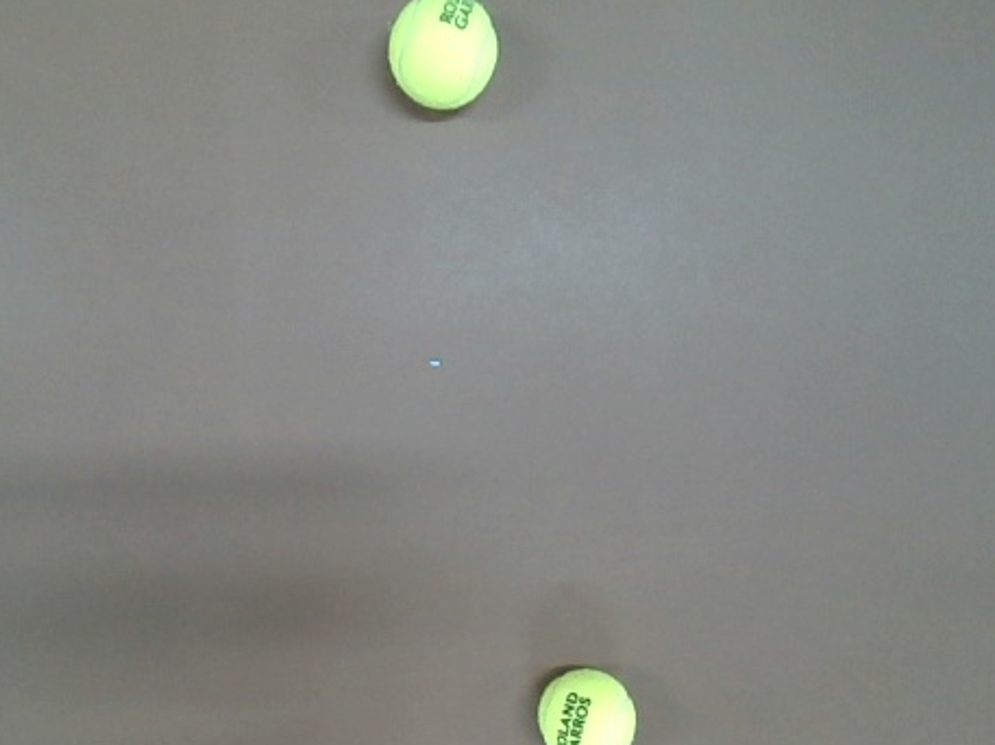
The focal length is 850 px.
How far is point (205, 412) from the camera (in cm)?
60.4
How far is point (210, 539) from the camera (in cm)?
62.0
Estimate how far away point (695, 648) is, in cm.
63.1
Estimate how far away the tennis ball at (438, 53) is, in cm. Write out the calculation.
Actual size: about 6.6 cm
Endpoints: (403, 89), (483, 9)
Size in the image = sqrt((483 - 403)^2 + (89 - 9)^2) = 113 px
Distance from the camera = focal length * actual size / size in the image = 850 * 6.6 / 113 = 49.6 cm
